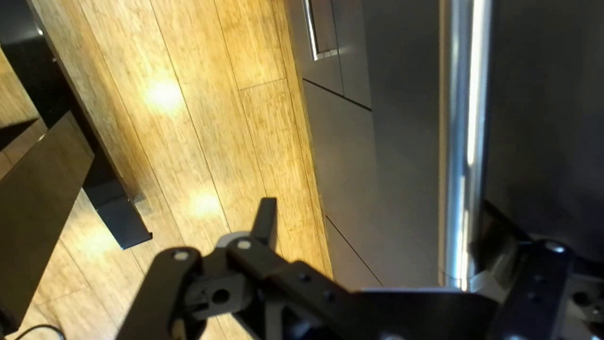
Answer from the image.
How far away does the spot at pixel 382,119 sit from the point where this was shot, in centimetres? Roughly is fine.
55
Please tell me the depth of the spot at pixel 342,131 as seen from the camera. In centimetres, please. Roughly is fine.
73
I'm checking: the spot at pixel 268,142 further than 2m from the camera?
No.
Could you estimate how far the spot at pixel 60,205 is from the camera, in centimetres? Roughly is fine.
47
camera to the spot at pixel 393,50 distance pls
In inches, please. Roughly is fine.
18
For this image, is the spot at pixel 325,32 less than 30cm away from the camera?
No.
